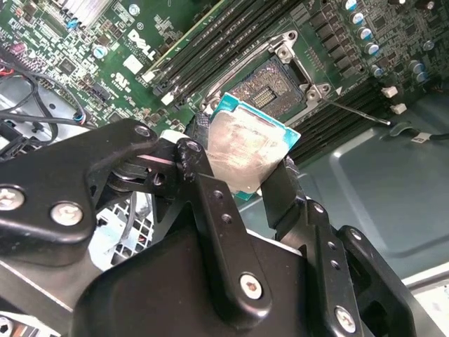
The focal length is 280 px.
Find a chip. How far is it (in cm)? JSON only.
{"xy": [249, 150], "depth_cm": 14.0}
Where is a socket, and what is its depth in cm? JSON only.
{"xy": [270, 84], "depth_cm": 24.2}
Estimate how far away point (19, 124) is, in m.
0.276
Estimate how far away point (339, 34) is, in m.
0.219
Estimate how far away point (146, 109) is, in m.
0.259
